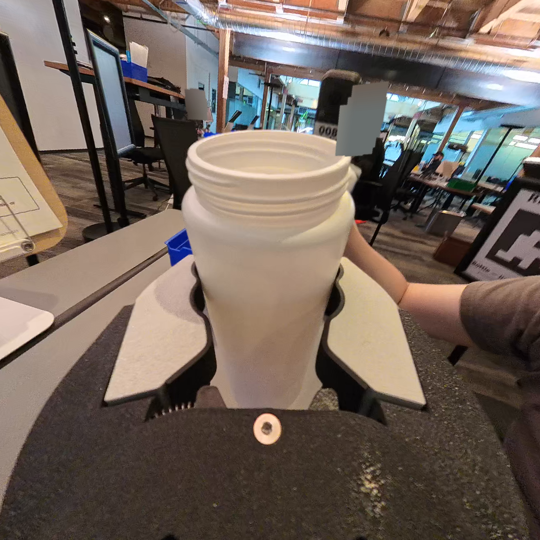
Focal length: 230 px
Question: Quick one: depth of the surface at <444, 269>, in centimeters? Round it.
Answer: I'd estimate 265 centimeters.

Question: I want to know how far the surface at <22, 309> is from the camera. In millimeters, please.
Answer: Estimated at 352 millimeters.

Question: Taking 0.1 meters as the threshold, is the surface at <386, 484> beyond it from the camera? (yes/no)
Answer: No.

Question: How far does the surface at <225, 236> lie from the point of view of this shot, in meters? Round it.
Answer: The camera is 0.08 meters from the surface at <225, 236>.

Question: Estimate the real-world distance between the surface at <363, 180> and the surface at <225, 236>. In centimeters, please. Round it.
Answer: Around 230 centimeters, point to point.

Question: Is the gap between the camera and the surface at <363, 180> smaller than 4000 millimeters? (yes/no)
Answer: Yes.

